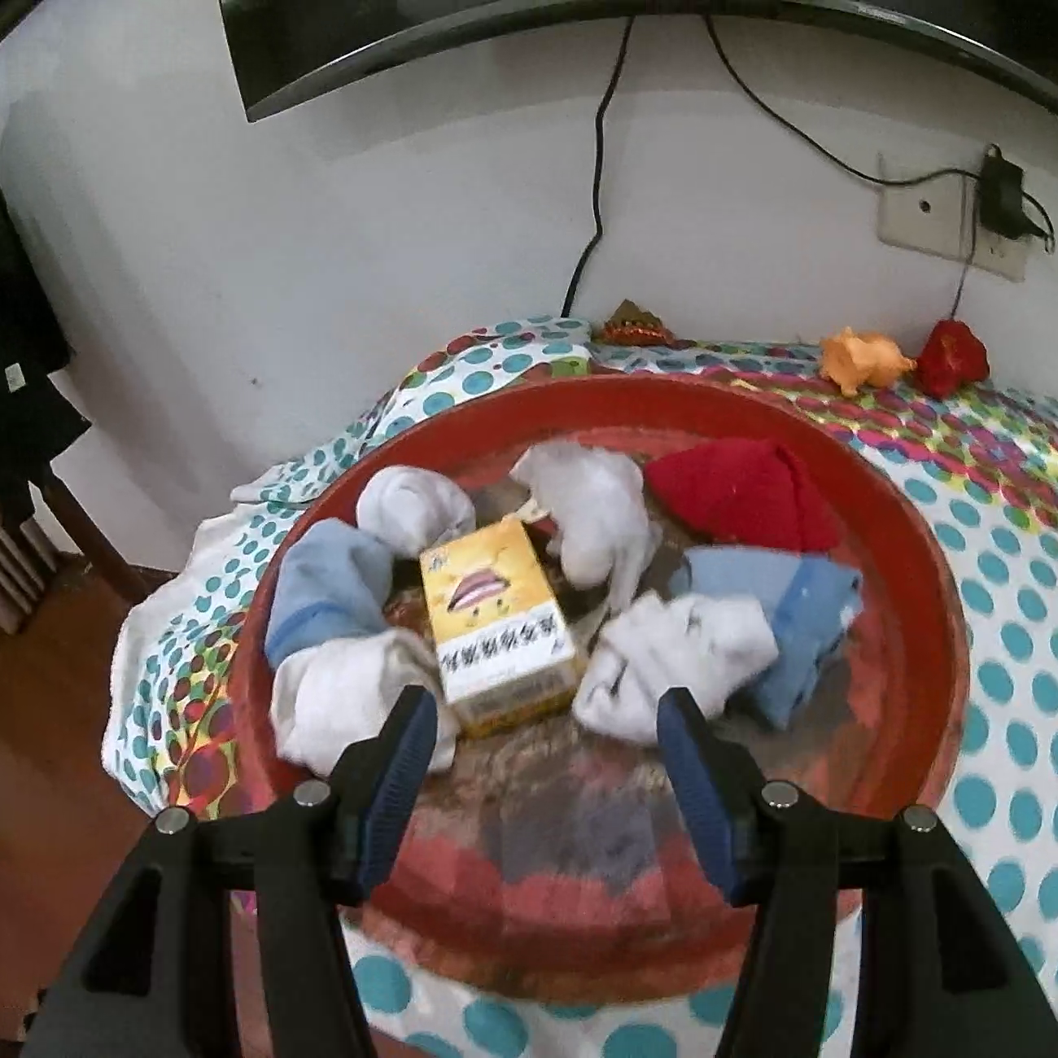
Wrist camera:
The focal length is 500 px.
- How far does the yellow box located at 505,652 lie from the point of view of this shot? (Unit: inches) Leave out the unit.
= 7.0
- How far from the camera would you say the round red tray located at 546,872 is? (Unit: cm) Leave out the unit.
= 15.2
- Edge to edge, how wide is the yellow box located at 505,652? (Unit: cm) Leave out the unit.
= 4.9
